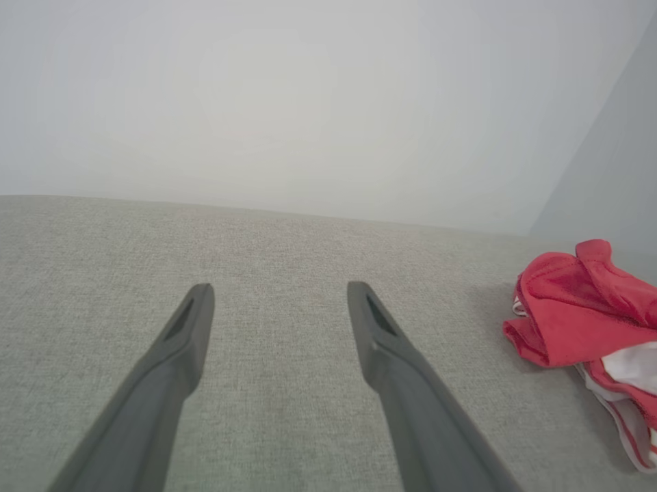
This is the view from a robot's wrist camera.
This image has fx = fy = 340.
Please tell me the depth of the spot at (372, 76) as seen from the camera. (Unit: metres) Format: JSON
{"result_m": 0.535}

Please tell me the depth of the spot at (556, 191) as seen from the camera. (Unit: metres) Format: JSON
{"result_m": 0.751}

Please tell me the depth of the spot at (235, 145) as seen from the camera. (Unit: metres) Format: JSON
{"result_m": 0.545}

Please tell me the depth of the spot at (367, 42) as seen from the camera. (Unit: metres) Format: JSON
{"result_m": 0.504}

